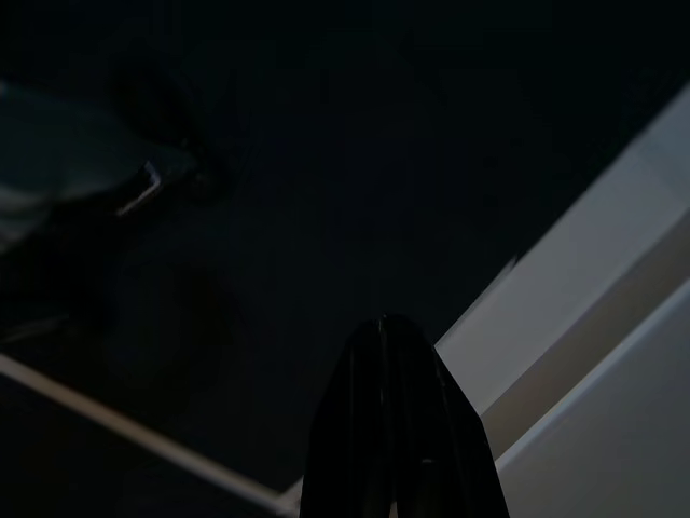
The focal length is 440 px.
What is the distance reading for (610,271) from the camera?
65.2 centimetres

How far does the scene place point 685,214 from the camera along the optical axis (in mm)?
660

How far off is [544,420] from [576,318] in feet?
0.53

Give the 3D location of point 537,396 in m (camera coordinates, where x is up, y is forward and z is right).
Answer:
(-0.224, 0.674, 0.299)

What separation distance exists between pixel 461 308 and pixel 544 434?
0.735 feet

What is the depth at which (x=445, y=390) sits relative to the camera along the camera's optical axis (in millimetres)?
79

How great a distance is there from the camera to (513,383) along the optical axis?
2.265 ft

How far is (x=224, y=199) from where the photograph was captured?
1.921 ft

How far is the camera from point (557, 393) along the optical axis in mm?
665

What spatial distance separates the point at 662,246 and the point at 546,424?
0.32 meters

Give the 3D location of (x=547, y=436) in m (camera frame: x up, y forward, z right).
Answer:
(-0.272, 0.641, 0.299)

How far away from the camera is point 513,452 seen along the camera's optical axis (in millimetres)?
657

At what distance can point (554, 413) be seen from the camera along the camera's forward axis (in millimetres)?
655

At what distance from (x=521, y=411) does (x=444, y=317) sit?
0.20 metres

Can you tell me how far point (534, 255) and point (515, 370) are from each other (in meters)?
0.18

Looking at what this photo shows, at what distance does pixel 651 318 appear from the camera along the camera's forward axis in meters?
0.65

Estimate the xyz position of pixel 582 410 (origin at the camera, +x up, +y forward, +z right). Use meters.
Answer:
(-0.230, 0.630, 0.345)
